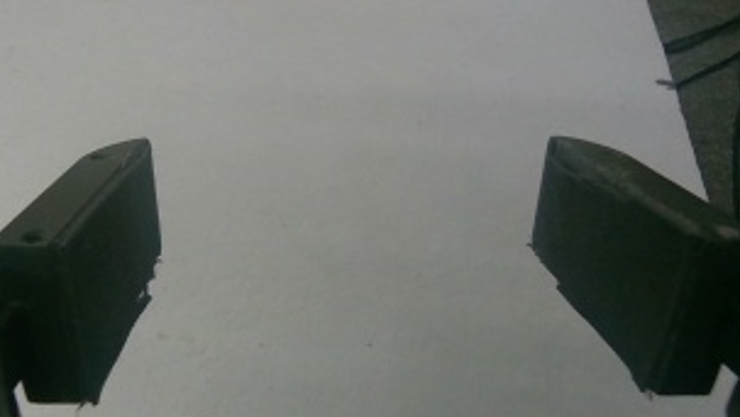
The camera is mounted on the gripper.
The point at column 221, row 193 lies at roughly 17 centimetres from the camera.
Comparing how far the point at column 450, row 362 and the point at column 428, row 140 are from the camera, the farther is the point at column 428, row 140.
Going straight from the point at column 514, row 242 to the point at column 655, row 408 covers 5 centimetres.
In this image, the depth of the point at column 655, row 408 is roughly 14 centimetres.
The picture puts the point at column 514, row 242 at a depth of 16 centimetres.
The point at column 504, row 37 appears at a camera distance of 20 centimetres.
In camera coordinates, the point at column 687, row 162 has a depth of 17 centimetres.
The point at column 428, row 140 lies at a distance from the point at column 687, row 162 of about 8 centimetres.
